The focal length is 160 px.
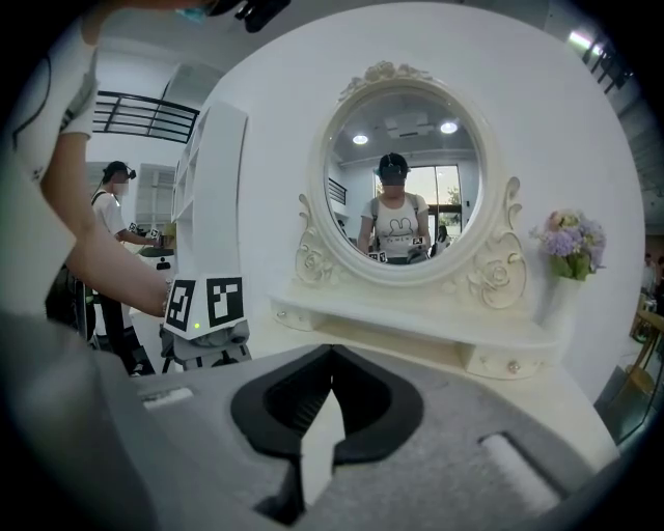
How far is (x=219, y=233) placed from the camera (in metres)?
0.74

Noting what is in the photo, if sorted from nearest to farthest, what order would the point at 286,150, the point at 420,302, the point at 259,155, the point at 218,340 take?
the point at 218,340 < the point at 420,302 < the point at 286,150 < the point at 259,155

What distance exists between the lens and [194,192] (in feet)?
1.93

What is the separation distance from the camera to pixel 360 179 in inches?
18.13

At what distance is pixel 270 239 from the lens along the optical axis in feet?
2.22

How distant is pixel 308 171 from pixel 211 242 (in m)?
0.63

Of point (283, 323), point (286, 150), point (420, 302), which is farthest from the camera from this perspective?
point (286, 150)

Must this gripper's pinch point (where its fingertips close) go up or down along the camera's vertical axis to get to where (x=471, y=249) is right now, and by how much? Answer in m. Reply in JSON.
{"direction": "up", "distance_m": 0.090}

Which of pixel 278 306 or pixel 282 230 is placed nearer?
pixel 278 306

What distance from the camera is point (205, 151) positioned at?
0.58 meters

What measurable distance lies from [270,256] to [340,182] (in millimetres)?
447

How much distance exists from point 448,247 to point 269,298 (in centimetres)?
51.4

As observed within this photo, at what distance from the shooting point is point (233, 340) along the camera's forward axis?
0.16m

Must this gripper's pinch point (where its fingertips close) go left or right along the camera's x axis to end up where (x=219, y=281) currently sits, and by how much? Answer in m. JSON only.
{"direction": "left", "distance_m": 0.115}

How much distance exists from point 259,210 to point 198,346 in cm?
70.8

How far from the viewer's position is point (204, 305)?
0.12 m

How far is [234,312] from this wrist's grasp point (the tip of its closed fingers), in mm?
121

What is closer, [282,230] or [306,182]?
[306,182]

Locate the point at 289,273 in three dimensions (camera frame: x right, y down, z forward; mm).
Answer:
(-180, 30, 634)

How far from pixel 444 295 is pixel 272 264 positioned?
2.172ft

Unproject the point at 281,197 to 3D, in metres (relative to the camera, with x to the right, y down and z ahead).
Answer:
(-0.218, -0.289, 0.611)

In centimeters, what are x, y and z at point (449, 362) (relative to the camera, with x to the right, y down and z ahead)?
(25.4, 21.1, 26.3)

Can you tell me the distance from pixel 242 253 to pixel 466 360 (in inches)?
40.65

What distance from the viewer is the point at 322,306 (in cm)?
38.4

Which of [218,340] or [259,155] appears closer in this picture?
[218,340]

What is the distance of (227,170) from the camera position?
717 mm

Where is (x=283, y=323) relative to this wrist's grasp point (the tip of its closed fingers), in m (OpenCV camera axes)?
(-0.144, 0.120, 0.342)
